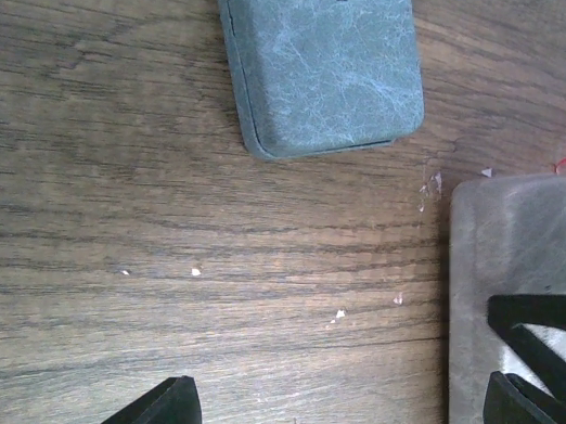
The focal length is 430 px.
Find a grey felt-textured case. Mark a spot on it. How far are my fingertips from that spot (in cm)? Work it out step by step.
Where the fingertips would meet: at (343, 400), depth ≈ 9.5 cm
Grey felt-textured case: at (322, 52), depth ≈ 14.4 cm
Ahead = object depth - fingertip depth = 14.4 - 9.5 = 4.9 cm
Right of the fingertips ≈ -0.7 cm
Down from the fingertips ≈ -10.0 cm
Straight-line distance = √(ahead² + right² + down²) = √(4.9² + (-0.7)² + (-10.0)²) = 11.2 cm
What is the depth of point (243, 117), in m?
0.157
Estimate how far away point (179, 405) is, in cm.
8.4
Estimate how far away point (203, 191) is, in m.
0.162
